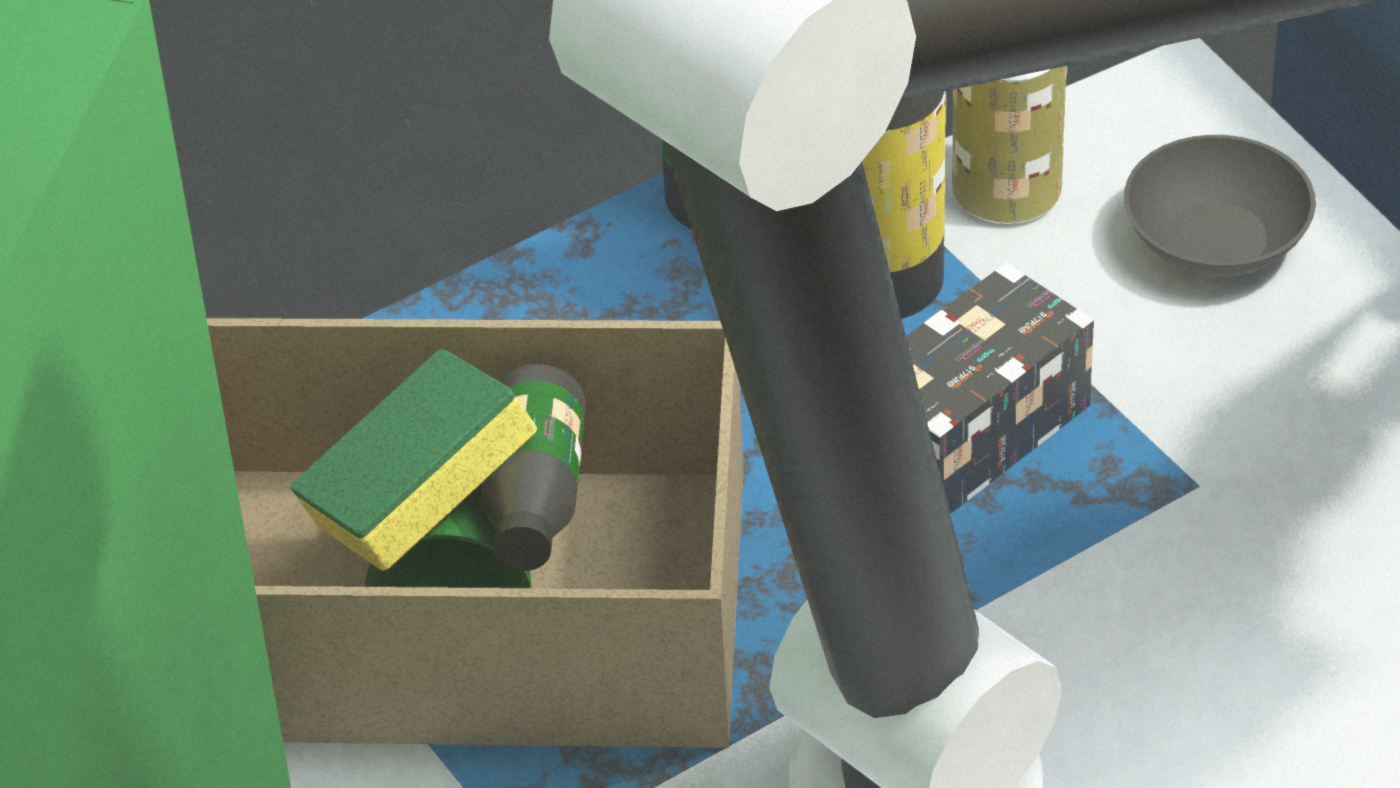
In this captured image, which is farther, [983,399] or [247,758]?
[983,399]

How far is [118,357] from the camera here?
170.4 centimetres

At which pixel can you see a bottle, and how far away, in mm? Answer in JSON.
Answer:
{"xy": [537, 469], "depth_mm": 2087}

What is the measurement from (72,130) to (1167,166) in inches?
36.62

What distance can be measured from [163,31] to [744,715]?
4.935 ft

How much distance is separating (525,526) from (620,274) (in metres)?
0.333

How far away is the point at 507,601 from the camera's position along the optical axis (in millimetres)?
2032

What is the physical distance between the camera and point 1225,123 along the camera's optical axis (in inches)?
95.89

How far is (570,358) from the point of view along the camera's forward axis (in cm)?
218.1

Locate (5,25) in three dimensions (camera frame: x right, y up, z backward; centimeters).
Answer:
(-29.0, 15.4, -166.2)

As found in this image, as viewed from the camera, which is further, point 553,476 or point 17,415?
point 553,476

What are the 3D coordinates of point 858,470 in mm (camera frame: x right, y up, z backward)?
(71, -34, -1782)

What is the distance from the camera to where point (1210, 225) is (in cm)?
236.8

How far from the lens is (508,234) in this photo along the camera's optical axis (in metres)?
3.264

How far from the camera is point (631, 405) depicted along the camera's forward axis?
2205mm

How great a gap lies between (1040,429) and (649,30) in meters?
0.735

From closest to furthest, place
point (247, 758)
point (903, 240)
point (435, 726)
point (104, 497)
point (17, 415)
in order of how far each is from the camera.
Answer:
point (17, 415) < point (104, 497) < point (247, 758) < point (435, 726) < point (903, 240)

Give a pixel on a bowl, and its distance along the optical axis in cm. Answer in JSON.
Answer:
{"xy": [1219, 204], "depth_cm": 238.0}

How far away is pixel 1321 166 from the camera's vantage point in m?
2.406
